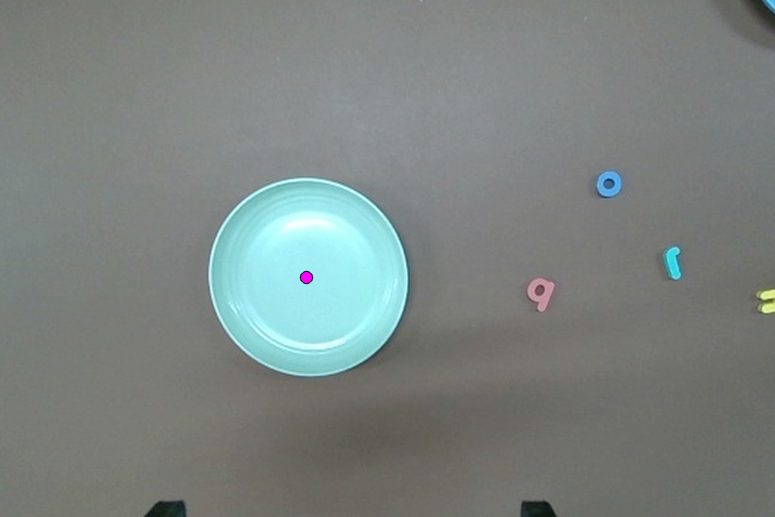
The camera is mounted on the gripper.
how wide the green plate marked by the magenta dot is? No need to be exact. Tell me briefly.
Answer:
Around 20 cm, I'd say.
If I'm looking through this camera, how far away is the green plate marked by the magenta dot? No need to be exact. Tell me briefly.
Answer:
Roughly 58 cm from the viewpoint.
